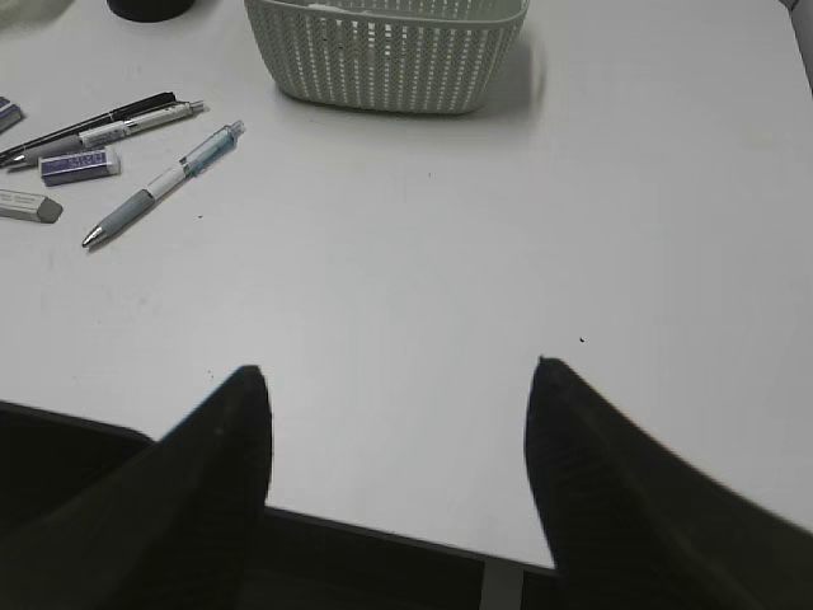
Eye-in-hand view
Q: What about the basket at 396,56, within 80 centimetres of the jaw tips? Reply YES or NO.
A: YES
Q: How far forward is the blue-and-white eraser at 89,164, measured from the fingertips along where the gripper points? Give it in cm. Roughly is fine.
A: 34 centimetres
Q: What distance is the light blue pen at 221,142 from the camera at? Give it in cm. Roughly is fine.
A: 46 centimetres
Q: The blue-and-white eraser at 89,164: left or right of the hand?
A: left
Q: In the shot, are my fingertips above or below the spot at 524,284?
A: below
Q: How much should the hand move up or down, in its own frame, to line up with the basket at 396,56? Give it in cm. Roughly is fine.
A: 4 centimetres up
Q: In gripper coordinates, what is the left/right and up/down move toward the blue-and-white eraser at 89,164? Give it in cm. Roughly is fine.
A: 21 centimetres left, 3 centimetres down
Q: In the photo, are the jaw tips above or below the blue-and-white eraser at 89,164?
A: below
